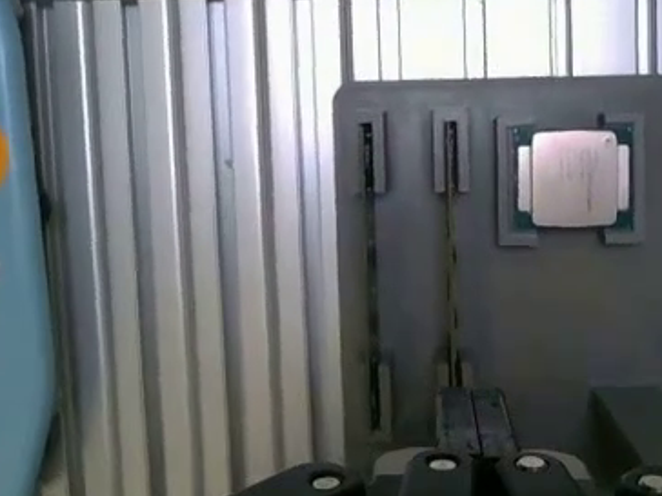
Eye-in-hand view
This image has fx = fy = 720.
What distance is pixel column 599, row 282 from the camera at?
Roughly 12.6 inches from the viewpoint.
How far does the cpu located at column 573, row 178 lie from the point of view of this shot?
Its depth is about 11.9 inches.
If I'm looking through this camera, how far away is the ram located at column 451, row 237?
I'd estimate 12.7 inches.
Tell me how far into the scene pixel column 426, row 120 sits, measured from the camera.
Roughly 12.6 inches from the viewpoint.
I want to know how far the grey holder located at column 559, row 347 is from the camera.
Depth: 12.8 inches.
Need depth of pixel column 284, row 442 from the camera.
Close to 14.1 inches.
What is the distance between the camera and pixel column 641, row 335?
Its depth is about 12.6 inches.
